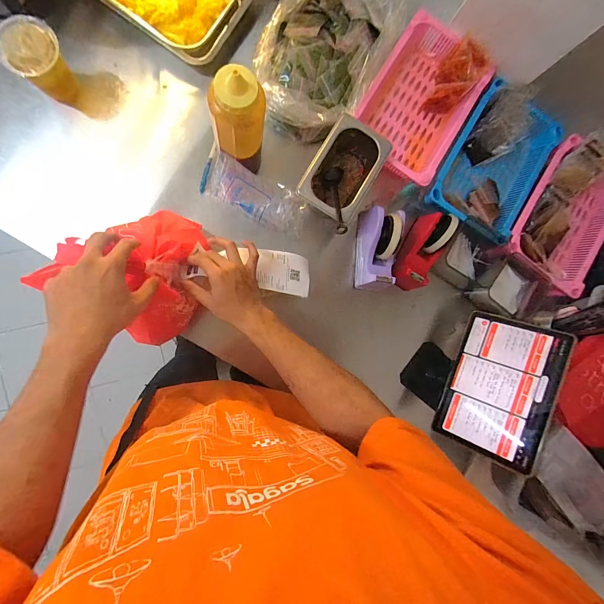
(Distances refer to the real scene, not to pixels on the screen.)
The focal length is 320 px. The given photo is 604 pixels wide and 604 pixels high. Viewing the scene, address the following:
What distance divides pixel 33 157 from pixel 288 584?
0.762m

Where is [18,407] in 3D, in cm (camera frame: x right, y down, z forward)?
(-26.8, 10.0, 30.5)

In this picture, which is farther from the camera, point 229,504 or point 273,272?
point 273,272

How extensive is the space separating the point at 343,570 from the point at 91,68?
0.810 m

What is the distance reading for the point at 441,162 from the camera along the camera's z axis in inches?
25.56

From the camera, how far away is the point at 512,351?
58.7cm

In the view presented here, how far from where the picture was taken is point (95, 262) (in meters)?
0.358

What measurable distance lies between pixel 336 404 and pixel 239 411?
0.124 metres

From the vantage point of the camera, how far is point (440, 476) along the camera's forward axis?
30.3cm

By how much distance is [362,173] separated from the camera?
0.648 meters

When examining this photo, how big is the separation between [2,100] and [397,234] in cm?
73.9

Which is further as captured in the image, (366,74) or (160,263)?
(366,74)

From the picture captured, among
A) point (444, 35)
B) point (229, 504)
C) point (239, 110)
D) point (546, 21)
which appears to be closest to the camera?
point (229, 504)

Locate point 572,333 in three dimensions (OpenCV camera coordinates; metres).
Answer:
(0.452, 0.053, 0.541)

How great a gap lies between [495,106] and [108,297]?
30.49 inches

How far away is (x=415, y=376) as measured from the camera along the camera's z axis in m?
0.694

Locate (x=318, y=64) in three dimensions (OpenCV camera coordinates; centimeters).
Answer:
(3.0, -43.3, 58.9)

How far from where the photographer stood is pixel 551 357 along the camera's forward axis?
1.812 feet

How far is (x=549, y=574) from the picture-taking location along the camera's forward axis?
0.197 meters

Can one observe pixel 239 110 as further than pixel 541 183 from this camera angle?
No

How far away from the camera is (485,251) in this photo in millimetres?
674

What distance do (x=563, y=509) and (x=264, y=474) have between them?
603 mm

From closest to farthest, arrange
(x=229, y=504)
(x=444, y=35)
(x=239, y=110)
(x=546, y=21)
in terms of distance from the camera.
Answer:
(x=229, y=504) < (x=239, y=110) < (x=546, y=21) < (x=444, y=35)
